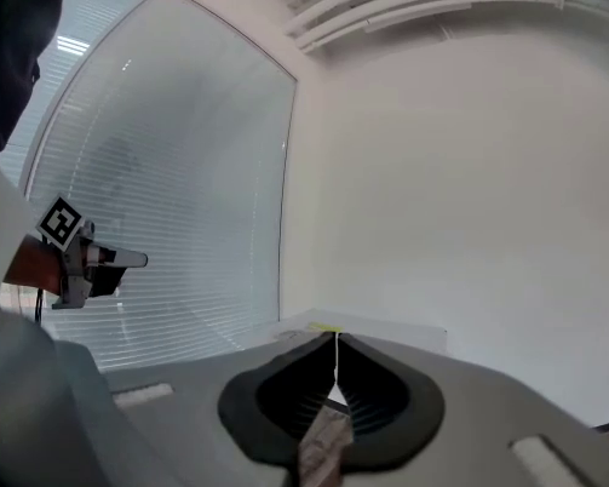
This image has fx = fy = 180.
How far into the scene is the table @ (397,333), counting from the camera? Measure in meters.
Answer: 0.666 m
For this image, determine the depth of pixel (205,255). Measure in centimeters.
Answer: 73.4 cm
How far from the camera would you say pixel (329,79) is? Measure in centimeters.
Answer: 117.7 cm
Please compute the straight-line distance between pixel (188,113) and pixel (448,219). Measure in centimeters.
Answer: 119.2 cm
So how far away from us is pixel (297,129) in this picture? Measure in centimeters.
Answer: 107.6 cm
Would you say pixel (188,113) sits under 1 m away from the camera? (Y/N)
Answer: Y
